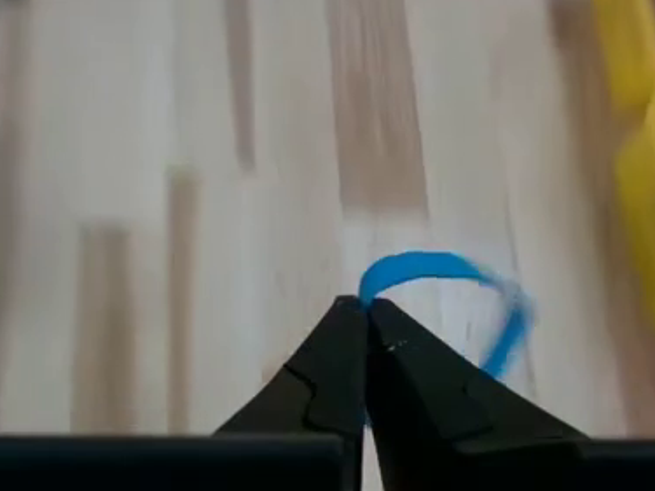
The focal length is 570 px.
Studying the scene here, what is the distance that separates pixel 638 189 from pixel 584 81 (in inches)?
3.00

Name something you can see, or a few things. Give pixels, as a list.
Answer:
- blue band (427, 266)

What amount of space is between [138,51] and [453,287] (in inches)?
8.17

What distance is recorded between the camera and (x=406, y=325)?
92mm

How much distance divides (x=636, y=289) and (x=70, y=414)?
0.285 m

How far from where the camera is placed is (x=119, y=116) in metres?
0.289

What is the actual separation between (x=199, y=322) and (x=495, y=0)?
0.250 metres

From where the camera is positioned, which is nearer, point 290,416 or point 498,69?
point 290,416

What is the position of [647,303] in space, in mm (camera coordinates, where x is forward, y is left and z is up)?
(295, -164, -29)

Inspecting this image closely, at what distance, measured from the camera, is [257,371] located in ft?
0.878

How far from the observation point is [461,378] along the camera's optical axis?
7.3 centimetres

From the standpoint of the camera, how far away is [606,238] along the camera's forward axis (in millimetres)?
304

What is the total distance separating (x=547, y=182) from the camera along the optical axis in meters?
0.308

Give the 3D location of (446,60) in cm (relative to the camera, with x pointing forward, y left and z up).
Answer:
(31.9, -6.7, 10.5)

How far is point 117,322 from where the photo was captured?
0.265m

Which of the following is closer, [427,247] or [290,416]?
[290,416]

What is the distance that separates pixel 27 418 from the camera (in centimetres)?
25.1

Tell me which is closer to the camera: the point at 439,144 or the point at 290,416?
the point at 290,416
